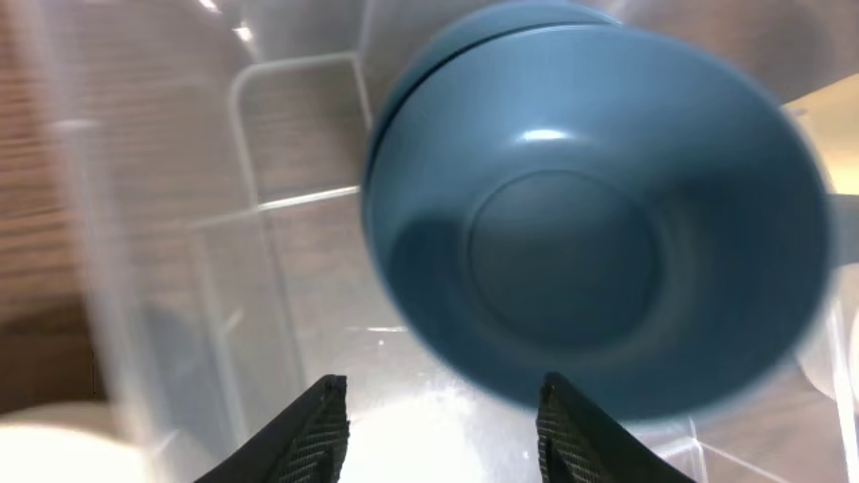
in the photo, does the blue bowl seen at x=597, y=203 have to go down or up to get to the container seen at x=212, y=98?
up
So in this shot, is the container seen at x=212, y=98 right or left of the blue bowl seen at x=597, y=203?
left
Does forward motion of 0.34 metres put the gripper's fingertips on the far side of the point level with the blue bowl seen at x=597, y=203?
yes
